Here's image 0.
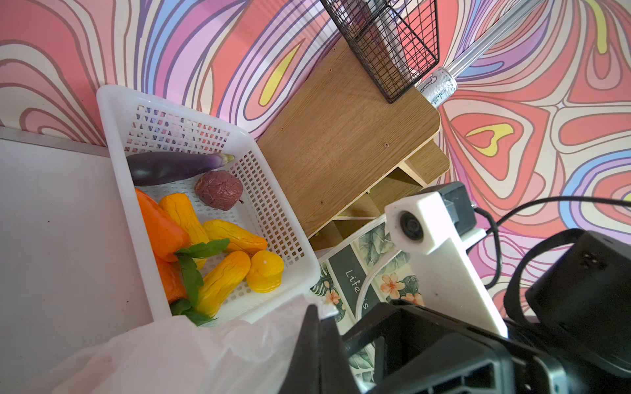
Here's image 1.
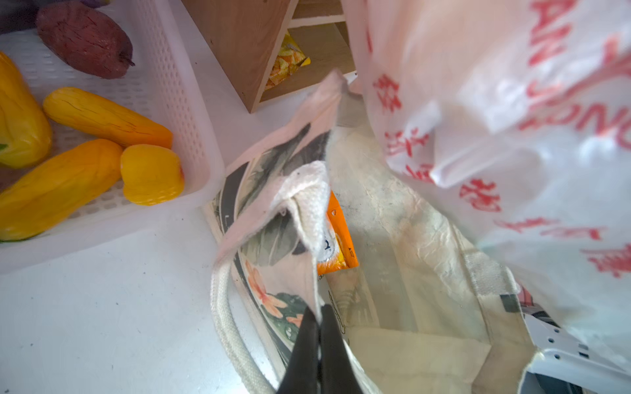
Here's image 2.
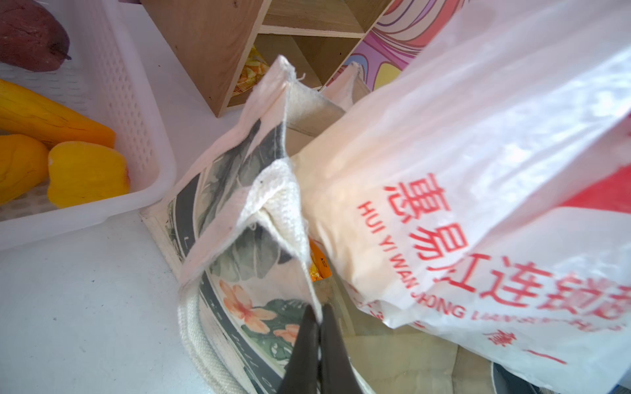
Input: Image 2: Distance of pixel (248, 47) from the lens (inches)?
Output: 11.5
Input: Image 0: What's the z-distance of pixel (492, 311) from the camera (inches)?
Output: 4.9
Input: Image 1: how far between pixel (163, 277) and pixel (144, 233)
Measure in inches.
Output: 2.2
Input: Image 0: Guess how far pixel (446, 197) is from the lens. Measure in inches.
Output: 5.4
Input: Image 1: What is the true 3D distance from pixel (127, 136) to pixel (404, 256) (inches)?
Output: 14.2
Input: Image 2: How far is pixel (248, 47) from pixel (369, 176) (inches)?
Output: 11.2
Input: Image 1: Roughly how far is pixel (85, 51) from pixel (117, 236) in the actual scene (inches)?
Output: 7.7
